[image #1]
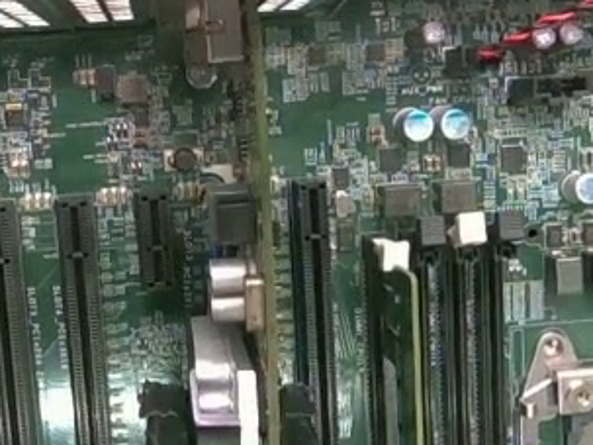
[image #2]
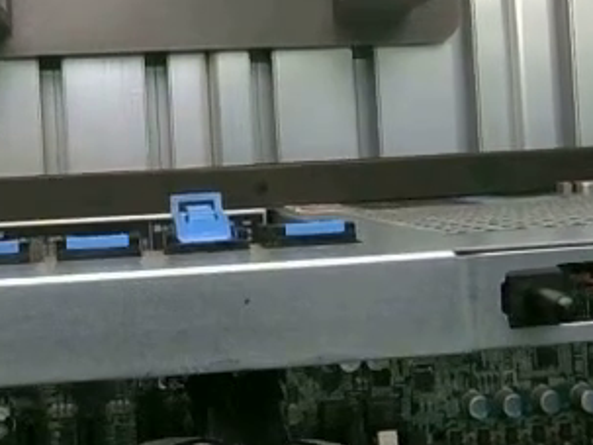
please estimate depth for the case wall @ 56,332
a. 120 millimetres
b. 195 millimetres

a.

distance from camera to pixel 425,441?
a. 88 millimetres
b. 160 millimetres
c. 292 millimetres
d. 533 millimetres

c.

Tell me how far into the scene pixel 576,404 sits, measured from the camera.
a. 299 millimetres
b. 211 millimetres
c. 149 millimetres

a.

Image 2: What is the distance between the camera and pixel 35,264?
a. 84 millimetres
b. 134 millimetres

b.

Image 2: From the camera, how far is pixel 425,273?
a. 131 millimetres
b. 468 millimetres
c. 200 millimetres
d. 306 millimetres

a.

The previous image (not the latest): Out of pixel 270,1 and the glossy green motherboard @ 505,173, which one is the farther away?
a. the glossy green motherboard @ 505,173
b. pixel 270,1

a.

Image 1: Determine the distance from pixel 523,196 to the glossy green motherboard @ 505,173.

8 millimetres

